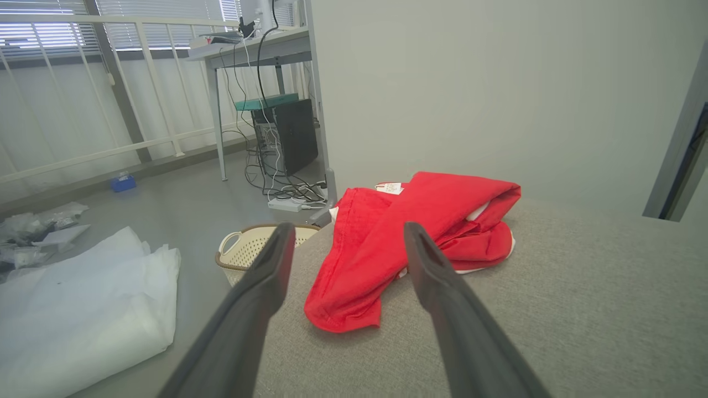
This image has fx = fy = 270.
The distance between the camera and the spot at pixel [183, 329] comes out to 69.4 cm.
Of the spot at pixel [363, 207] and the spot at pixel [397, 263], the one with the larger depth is the spot at pixel [363, 207].
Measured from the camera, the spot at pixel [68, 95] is 149.4 cm away.
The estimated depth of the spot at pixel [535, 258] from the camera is 29.9 cm.
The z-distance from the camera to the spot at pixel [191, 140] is 215.0 cm.
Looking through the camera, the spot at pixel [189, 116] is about 210.6 cm away.
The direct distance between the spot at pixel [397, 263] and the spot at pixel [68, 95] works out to 222.7 cm.
